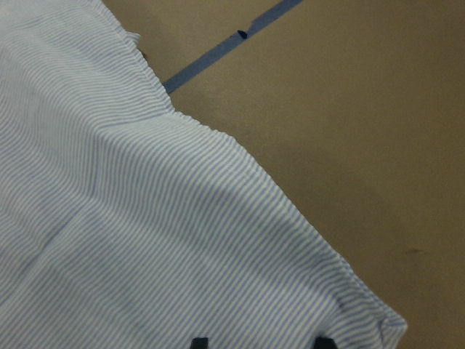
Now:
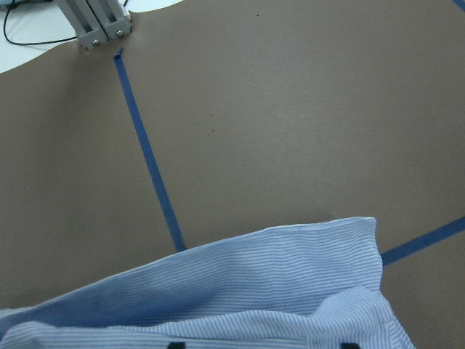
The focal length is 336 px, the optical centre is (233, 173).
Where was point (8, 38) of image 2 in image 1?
out of view
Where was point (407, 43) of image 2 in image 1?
out of view
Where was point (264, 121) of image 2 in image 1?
out of view
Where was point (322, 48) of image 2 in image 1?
out of view
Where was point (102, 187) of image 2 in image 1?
out of view
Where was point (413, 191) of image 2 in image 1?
out of view
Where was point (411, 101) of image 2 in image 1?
out of view
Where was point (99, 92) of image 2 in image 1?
out of view
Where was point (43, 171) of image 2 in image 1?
out of view
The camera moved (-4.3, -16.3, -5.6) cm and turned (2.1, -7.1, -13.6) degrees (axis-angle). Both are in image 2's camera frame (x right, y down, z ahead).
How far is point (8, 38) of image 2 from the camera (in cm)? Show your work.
Match in image 1: out of view, so can't triangulate
Depth ≈ 63.8 cm
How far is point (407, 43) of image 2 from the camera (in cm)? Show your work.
Match in image 1: out of view, so can't triangulate
Depth ≈ 37.6 cm
